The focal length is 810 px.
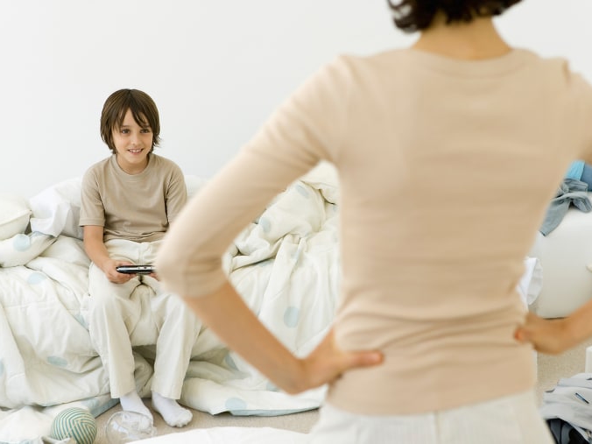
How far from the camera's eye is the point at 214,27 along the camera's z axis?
11.7ft

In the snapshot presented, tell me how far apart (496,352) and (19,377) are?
217 centimetres

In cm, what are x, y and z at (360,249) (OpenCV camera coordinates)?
(6, 3, 81)

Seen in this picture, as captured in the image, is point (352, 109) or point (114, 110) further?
point (114, 110)

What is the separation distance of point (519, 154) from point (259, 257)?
7.36 feet

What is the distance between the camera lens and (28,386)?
8.78ft

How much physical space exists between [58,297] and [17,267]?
0.87ft

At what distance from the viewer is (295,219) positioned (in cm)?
319

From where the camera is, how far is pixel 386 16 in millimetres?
3691

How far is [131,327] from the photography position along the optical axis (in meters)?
2.78

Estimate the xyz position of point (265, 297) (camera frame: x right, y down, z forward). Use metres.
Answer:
(-0.11, 0.26, 2.82)

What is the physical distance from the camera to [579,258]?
328 cm

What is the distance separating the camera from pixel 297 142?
2.44ft

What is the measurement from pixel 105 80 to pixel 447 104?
116 inches

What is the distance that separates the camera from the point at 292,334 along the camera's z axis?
281 centimetres

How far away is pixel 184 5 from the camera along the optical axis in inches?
138

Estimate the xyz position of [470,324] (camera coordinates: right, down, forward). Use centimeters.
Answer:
(18, 11, 84)

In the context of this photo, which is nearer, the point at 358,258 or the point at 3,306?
the point at 358,258

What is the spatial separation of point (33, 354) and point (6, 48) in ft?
4.55

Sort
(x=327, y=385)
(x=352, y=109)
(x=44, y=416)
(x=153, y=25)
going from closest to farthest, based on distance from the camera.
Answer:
(x=352, y=109) < (x=327, y=385) < (x=44, y=416) < (x=153, y=25)

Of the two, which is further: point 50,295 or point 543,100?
point 50,295

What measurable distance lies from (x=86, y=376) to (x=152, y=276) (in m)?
0.41

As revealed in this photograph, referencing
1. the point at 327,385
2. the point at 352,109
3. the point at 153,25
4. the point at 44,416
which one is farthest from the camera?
the point at 153,25
